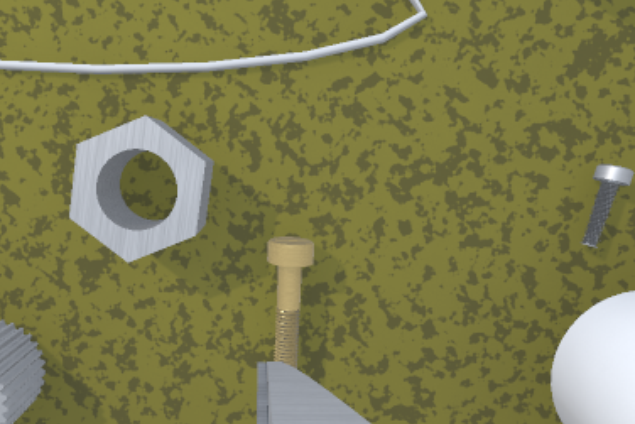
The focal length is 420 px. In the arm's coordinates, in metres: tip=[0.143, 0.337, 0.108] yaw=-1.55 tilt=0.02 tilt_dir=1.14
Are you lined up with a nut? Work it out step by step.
Nut: at (108, 203)
Spot straight below the gripper: (167, 300)
Gap right in the image ≈ -0.016 m
Gap up in the image ≈ 0.035 m
Image right, in the arm's axes = (cos(yaw), sin(yaw)) = (cos(-1.55), sin(-1.55)) = (0.021, -1.000)
Image up, in the arm's axes = (-sin(yaw), cos(yaw)) = (1.000, 0.021)
Move = gap right × image right + gap up × image up = -0.016 × (0.021, -1.000) + 0.035 × (1.000, 0.021) = (0.035, 0.017) m
Goal = tip + move = (0.143, 0.337) + (0.035, 0.017) = (0.178, 0.354) m
Length of the move = √(0.035² + 0.017²) = 0.039 m
Lined up (within 0.02 m)? 0.039 ≥ 0.02, so no
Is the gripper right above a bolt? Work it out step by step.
Bolt: at (289, 291)
Spot straight below the gripper: (167, 300)
Gap right in the image ≈ 0.042 m
Gap up in the image ≈ 0.007 m
Image right, in the arm's axes = (cos(yaw), sin(yaw)) = (cos(-1.55), sin(-1.55)) = (0.021, -1.000)
Image up, in the arm's axes = (-sin(yaw), cos(yaw)) = (1.000, 0.021)
Move = gap right × image right + gap up × image up = 0.042 × (0.021, -1.000) + 0.007 × (1.000, 0.021) = (0.008, -0.042) m
Goal = tip + move = (0.143, 0.337) + (0.008, -0.042) = (0.151, 0.295) m
Length of the move = √(0.008² + (-0.042)²) = 0.043 m
Lined up (within 0.02 m)? 0.043 ≥ 0.02, so no
